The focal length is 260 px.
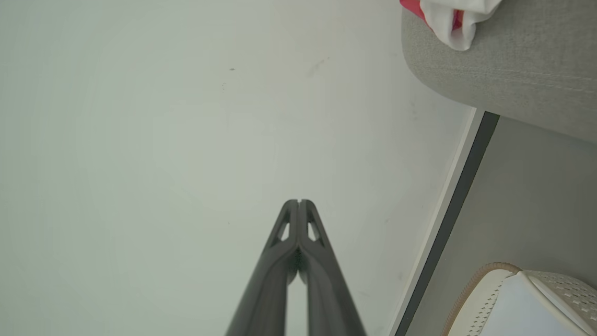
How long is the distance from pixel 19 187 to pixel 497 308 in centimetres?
104.3

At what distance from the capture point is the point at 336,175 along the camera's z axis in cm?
60.1

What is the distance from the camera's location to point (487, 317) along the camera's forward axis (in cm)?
42.4

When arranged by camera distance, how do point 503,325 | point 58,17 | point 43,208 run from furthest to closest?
point 43,208 > point 58,17 > point 503,325

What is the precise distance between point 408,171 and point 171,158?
0.550m

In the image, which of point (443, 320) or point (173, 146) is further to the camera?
point (443, 320)

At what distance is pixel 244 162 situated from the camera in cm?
58.1

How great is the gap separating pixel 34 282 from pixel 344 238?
89.1 centimetres

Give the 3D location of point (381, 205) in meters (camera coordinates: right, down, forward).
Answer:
(0.207, 0.094, 0.633)

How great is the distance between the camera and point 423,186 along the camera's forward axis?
2.031 feet

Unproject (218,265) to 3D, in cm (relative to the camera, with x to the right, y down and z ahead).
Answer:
(-22.4, 27.0, 68.0)

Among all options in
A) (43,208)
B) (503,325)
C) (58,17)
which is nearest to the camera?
(503,325)

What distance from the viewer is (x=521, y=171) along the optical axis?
511mm

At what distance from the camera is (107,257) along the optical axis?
65.6cm

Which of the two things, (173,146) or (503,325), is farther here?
(173,146)

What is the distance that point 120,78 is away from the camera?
51.1 centimetres

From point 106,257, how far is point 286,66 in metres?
0.676

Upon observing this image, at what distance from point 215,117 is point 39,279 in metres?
0.708

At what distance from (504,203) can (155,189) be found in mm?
796

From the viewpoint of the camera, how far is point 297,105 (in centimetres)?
54.4

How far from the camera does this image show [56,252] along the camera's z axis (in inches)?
25.15

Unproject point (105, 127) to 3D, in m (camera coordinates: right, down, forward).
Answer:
(-0.409, -0.086, 0.541)
